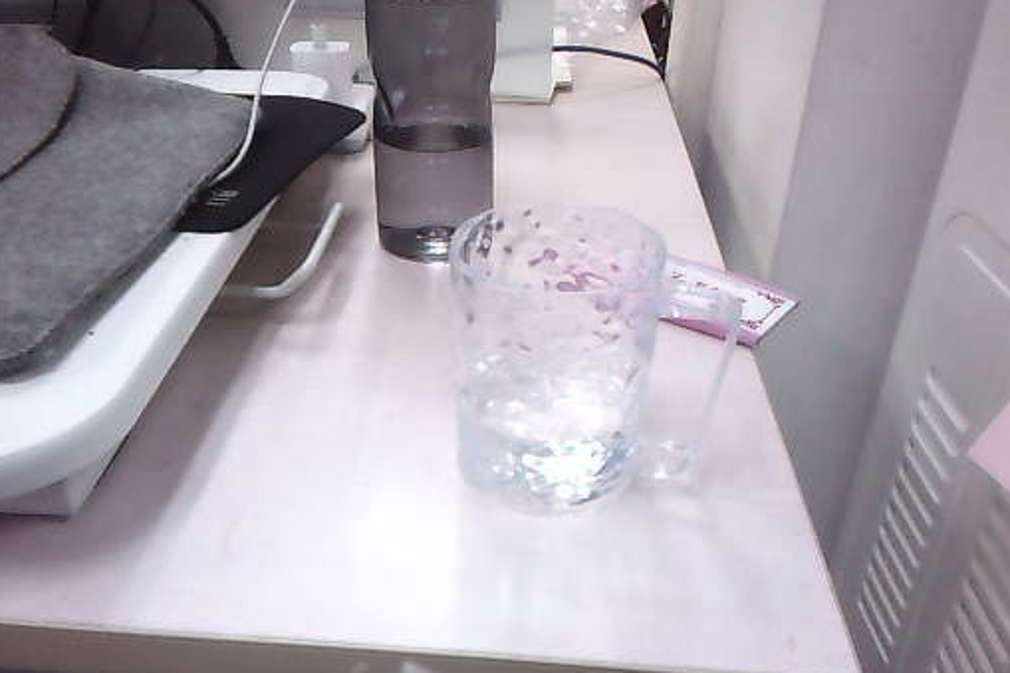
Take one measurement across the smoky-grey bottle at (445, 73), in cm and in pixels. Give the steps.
Actual size ≈ 6.5 cm
Endpoints: (374, 70), (492, 76)
Size in pixels = √((492 − 374)² + (76 − 70)²) = 118 px
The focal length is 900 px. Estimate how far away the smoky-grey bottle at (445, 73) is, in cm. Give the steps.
Distance from the camera = focal length × actual size ÷ size in pixels = 900 × 6.5 ÷ 118 = 49.6 cm
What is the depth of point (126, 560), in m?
0.32
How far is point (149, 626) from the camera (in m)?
0.30
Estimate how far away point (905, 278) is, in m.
0.53
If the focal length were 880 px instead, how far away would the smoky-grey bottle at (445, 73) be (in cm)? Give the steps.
Distance from the camera = focal length × actual size ÷ size in pixels = 880 × 6.5 ÷ 118 = 48.5 cm
